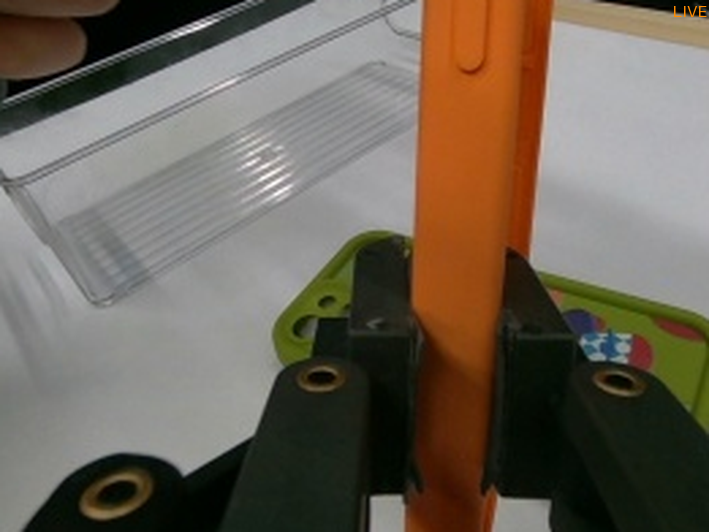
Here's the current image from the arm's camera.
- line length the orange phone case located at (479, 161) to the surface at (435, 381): 3.0 cm
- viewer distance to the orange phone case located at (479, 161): 6.7 cm
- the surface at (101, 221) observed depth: 33.1 cm
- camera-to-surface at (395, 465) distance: 7.7 cm
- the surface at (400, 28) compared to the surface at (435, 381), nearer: the surface at (435, 381)
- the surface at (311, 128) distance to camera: 36.9 cm
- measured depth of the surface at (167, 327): 26.4 cm
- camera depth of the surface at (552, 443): 7.5 cm
